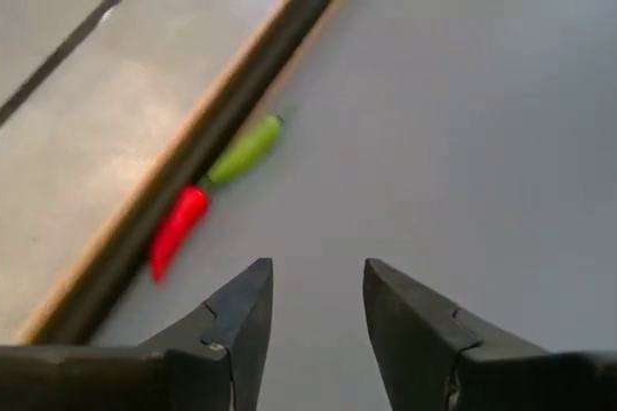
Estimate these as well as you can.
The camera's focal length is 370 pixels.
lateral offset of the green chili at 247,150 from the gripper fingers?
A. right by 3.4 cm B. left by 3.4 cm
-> B
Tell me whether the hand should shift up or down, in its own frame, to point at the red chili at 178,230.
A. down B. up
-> A
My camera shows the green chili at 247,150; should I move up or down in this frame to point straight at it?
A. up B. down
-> A
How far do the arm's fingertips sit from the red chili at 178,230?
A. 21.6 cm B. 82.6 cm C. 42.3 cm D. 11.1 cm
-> D
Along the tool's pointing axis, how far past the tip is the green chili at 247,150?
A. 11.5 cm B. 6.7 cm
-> A
